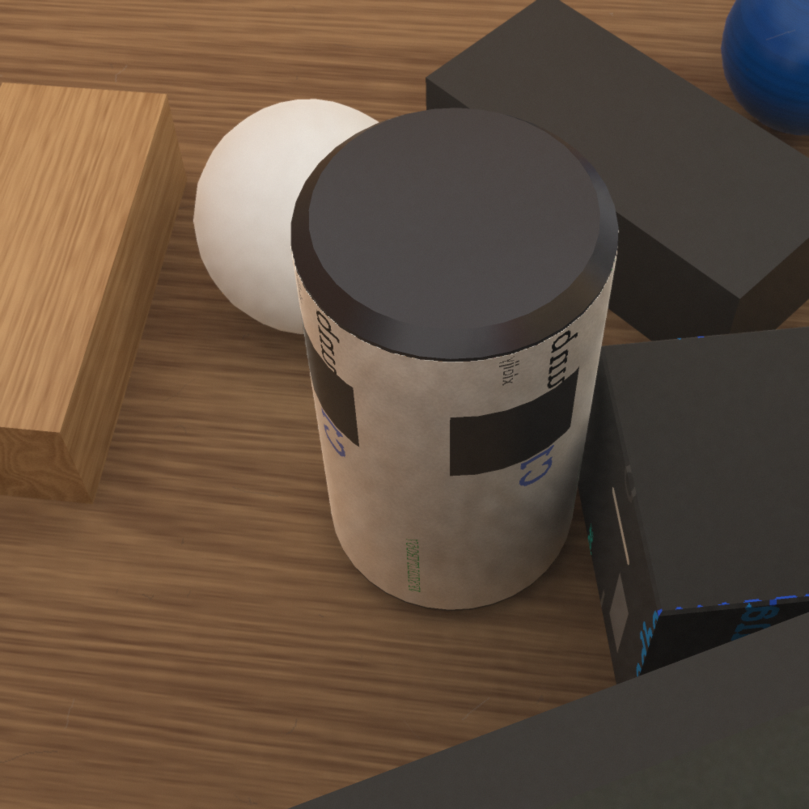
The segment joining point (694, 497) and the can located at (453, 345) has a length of 3.0 in.
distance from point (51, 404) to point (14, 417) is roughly 0.4 in
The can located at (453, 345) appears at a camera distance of 9.7 in.
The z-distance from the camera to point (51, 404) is 13.4 in.
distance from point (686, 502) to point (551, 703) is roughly 2.9 in
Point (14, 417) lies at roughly 13.3 in from the camera.
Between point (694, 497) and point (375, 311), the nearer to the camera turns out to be point (375, 311).
